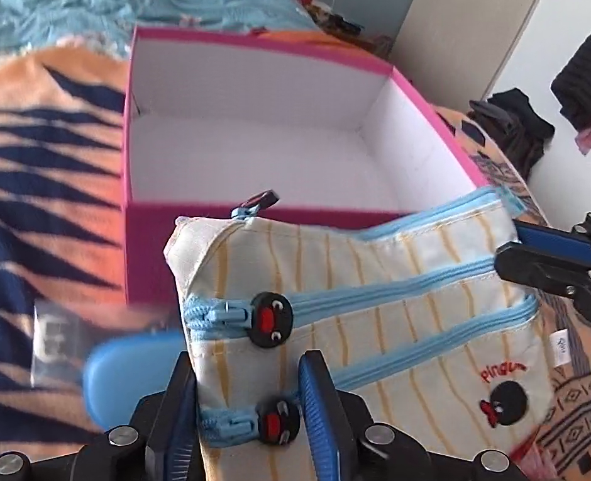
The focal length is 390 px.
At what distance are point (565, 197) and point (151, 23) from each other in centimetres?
167.9

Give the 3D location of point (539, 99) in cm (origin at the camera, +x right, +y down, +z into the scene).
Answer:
(114.6, -66.0, 145.9)

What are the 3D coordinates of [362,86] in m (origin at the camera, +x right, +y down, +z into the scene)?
(0.084, -0.185, 0.437)

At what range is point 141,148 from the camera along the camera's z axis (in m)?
0.34

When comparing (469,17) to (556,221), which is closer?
(556,221)

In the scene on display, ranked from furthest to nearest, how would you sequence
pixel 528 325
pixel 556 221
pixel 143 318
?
pixel 556 221, pixel 143 318, pixel 528 325

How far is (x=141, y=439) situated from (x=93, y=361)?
0.405 feet

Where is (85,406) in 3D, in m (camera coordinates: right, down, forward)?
(-0.119, 0.094, 0.183)

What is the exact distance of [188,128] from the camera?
15.08 inches

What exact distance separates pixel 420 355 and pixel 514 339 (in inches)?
2.22

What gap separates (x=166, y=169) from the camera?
32.7 cm

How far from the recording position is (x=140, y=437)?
0.234 feet

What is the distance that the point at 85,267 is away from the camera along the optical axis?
0.826ft

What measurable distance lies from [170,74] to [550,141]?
1700mm

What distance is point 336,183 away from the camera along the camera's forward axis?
0.40 m

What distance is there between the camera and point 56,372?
0.20 meters

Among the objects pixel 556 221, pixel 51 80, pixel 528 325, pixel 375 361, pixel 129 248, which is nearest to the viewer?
pixel 375 361

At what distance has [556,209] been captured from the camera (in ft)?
4.71

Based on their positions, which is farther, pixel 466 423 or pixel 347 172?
pixel 347 172

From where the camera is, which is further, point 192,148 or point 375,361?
point 192,148

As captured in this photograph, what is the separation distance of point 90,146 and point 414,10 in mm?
2471

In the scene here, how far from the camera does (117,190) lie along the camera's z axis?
0.31 meters

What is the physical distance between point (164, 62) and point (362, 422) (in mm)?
367
